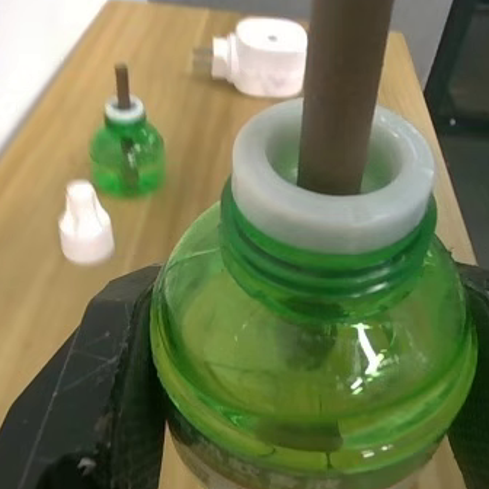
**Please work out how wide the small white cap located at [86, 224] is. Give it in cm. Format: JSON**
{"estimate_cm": 2.5}

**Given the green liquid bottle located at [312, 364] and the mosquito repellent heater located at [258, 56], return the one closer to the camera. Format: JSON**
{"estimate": "green liquid bottle"}

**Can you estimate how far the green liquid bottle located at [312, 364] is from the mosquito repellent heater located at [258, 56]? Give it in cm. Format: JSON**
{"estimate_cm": 37.6}

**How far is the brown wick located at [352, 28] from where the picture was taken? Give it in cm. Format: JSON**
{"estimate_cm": 5.5}

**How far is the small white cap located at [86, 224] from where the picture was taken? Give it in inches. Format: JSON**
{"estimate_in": 11.2}

